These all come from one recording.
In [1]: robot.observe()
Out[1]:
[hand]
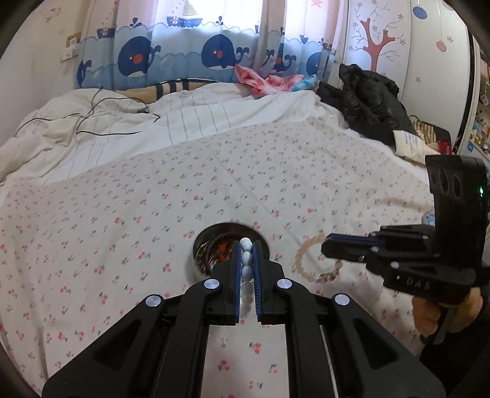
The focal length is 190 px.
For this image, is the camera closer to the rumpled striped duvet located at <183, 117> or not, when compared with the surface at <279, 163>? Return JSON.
{"result": false}
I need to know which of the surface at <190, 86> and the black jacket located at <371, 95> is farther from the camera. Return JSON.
{"result": "surface at <190, 86>"}
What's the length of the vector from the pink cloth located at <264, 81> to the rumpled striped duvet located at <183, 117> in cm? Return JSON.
{"result_cm": 53.4}
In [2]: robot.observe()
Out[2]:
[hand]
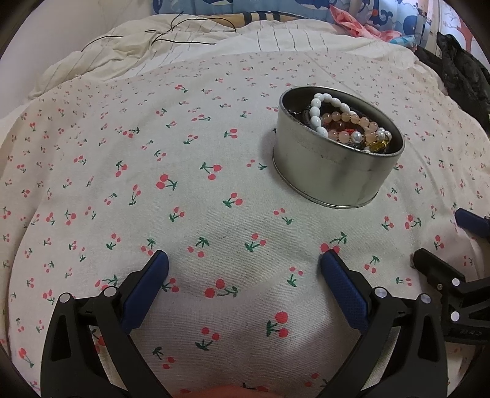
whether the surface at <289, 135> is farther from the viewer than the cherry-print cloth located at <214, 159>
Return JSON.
{"result": false}
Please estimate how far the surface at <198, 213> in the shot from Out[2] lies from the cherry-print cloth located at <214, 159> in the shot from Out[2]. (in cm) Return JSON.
{"result_cm": 4.7}
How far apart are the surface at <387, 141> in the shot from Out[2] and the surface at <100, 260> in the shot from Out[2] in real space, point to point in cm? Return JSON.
{"result_cm": 21.2}
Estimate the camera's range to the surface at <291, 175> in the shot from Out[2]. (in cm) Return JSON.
{"result_cm": 12.4}
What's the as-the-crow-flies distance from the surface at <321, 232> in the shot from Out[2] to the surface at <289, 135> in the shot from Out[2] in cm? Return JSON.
{"result_cm": 6.2}
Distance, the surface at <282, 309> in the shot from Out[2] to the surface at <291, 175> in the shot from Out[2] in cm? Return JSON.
{"result_cm": 8.4}
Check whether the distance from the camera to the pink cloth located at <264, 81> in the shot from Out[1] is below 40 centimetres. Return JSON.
{"result": false}
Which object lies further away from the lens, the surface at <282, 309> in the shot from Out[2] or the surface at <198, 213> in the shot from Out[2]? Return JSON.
{"result": "surface at <198, 213> in the shot from Out[2]"}
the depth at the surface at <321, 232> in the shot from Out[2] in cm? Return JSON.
{"result_cm": 10.7}
